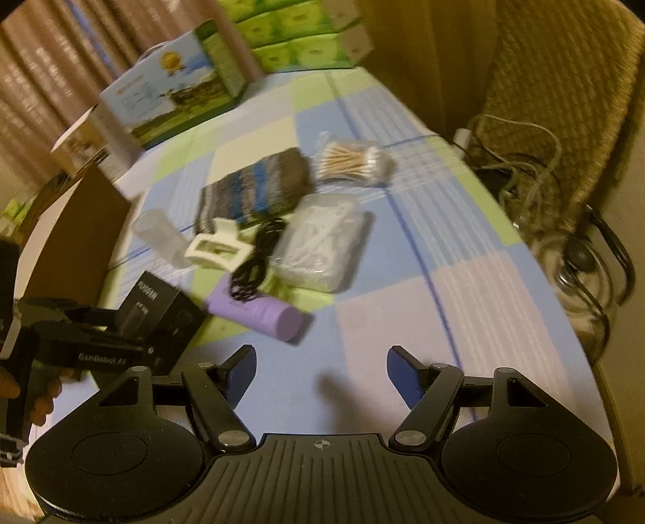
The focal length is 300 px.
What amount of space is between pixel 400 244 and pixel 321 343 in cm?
10.7

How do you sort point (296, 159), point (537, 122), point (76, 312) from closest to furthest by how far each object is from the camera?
point (76, 312) → point (296, 159) → point (537, 122)

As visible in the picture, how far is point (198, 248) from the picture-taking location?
303 millimetres

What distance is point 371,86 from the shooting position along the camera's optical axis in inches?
16.52

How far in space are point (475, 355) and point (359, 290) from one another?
0.105m

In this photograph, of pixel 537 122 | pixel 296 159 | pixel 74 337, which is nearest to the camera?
pixel 74 337

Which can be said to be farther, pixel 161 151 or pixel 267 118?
pixel 161 151

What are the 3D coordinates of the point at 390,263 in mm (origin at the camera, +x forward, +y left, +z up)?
(247, -57, 13)

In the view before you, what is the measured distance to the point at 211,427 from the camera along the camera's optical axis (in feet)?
0.199

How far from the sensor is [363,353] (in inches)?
8.42

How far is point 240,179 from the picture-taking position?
34.5cm

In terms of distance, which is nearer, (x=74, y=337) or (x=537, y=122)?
(x=74, y=337)

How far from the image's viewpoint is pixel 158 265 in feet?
1.158

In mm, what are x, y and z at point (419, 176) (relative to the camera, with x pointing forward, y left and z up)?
(288, -101, 105)

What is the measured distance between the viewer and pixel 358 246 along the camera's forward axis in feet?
0.873

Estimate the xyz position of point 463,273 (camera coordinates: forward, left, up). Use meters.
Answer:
(0.220, -0.112, 0.004)

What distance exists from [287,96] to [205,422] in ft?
1.853

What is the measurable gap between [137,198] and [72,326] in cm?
40.1

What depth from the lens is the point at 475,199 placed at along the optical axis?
0.252 metres

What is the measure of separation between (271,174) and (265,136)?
0.148 meters

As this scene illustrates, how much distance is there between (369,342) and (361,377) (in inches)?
1.05

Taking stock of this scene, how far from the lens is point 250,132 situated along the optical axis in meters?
0.451

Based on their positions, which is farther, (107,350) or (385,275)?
(385,275)
